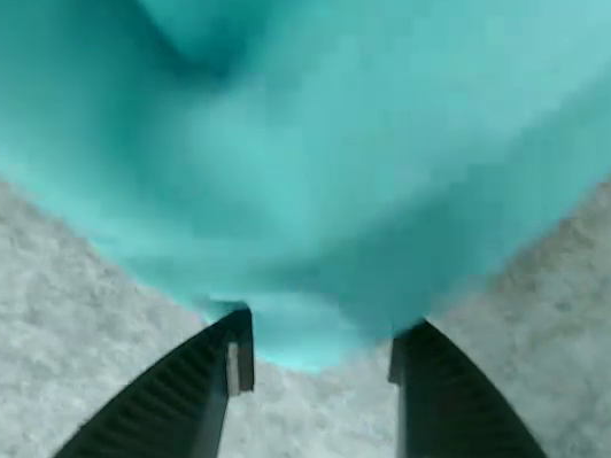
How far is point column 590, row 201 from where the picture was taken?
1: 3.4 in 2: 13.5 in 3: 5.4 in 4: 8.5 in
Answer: 3
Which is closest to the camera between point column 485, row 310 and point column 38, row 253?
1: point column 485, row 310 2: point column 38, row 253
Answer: 2
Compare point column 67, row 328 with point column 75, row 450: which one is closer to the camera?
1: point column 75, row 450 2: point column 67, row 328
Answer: 1
